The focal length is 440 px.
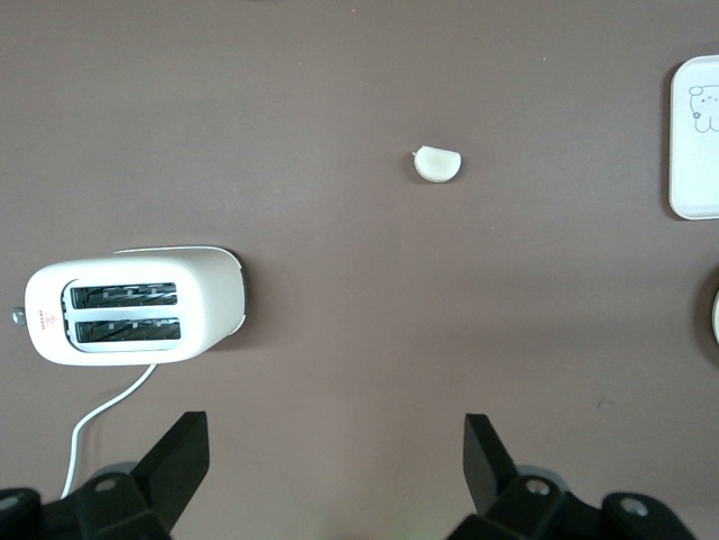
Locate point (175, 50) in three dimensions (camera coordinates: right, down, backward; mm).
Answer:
(-270, -323, -622)

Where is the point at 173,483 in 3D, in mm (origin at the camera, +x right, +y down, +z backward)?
(-55, 60, -125)

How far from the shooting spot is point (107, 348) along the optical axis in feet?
1.739

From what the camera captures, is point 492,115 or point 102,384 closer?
point 492,115

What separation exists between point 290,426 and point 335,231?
1.031ft

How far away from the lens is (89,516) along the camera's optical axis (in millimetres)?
97

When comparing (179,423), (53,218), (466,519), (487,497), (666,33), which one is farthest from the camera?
(53,218)

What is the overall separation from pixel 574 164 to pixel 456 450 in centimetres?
46.2

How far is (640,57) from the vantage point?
1.965 feet

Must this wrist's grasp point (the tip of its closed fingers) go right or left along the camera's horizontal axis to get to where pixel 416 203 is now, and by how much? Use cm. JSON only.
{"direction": "right", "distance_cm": 8.8}

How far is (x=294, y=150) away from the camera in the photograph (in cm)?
63.2

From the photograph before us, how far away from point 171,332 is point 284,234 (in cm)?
21.0

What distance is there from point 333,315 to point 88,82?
0.496m

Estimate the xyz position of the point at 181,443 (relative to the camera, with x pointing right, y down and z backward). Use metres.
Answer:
(-0.055, 0.051, -0.131)

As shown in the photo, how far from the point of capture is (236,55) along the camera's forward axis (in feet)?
2.033

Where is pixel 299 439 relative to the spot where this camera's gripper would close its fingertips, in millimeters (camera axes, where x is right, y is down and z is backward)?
(-90, 197, -521)

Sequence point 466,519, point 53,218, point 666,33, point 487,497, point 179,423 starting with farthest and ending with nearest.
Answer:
point 53,218 → point 666,33 → point 179,423 → point 487,497 → point 466,519

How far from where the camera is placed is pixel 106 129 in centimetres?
63.9

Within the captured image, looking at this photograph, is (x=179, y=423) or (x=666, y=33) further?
(x=666, y=33)

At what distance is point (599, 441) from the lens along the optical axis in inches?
26.23

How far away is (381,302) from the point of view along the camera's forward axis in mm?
654

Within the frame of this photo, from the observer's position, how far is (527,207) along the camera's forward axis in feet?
2.063

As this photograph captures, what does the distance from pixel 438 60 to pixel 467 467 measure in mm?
593

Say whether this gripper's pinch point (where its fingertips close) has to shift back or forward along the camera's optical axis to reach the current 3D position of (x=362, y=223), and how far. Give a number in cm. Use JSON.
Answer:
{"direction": "forward", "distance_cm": 47.7}

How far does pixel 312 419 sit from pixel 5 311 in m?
0.512

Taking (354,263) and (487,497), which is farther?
(354,263)

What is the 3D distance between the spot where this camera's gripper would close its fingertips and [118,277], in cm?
45.2
